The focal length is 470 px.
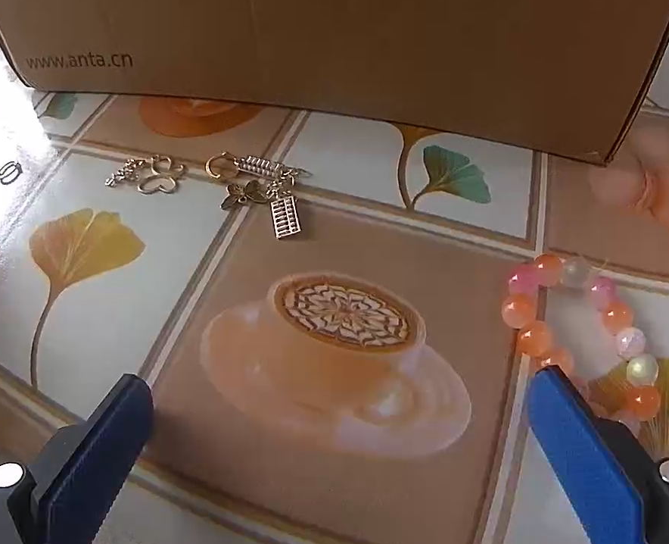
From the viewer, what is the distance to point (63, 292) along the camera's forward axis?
0.14 meters

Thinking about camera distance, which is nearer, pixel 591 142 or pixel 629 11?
pixel 629 11

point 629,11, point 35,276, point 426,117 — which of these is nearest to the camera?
point 629,11

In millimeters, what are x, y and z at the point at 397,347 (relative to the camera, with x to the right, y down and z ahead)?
(17, 20, 124)

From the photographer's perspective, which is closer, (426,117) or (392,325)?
(392,325)

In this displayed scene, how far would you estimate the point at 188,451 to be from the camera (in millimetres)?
110

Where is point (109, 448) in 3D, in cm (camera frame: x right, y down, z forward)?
(-4.6, 3.7, 8.4)

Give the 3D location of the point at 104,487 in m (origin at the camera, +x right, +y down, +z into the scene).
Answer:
(-0.046, 0.044, 0.078)

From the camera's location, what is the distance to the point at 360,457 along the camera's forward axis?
0.358 feet

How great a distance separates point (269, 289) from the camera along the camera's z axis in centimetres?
13.6

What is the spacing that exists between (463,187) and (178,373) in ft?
0.36

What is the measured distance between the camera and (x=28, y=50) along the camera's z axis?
179 mm

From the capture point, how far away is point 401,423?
113 mm

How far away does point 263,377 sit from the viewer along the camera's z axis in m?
0.12

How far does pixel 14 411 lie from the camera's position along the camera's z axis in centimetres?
11.5

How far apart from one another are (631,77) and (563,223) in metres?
0.06

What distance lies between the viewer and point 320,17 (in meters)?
0.14

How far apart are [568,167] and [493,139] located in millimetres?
31

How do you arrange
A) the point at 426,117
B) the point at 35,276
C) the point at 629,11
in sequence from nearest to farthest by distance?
the point at 629,11 < the point at 35,276 < the point at 426,117

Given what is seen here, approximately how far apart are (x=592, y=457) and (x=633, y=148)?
0.470 feet

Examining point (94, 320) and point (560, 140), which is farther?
point (560, 140)

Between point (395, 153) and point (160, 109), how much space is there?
105mm

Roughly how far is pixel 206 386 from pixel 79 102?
0.539ft
